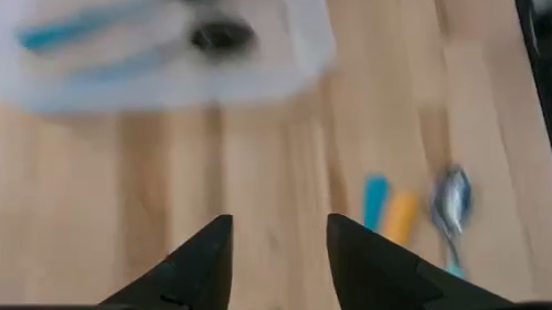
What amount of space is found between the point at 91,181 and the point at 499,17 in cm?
42.5

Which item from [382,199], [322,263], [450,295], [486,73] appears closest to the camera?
[450,295]

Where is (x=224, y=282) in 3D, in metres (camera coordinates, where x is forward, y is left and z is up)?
(0.086, 0.013, -0.031)

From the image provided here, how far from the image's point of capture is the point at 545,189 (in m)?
0.343

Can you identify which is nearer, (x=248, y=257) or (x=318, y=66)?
(x=248, y=257)

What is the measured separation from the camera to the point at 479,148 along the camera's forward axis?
34.2cm

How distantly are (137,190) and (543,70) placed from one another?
0.407 metres

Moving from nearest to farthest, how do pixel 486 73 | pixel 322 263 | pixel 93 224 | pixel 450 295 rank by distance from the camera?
pixel 450 295 < pixel 93 224 < pixel 322 263 < pixel 486 73

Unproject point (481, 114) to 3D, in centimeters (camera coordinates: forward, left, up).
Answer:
(35.2, -19.4, 3.8)

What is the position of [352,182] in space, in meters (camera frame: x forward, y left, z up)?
(0.309, -0.065, -0.024)

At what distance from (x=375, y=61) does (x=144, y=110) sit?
0.709 feet

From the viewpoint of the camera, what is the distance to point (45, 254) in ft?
0.816

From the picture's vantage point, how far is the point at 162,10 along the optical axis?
1.045 feet

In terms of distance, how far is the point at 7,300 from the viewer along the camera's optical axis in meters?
0.236

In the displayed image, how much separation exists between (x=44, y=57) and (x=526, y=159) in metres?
0.439

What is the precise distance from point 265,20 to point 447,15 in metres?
0.187

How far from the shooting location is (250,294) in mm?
269

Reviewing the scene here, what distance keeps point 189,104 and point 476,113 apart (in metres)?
0.267

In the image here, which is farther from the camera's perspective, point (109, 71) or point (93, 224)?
point (109, 71)

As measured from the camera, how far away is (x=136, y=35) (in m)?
0.308

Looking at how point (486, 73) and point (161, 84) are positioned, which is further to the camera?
point (486, 73)

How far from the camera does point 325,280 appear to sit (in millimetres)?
283

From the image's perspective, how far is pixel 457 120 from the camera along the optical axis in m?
0.345
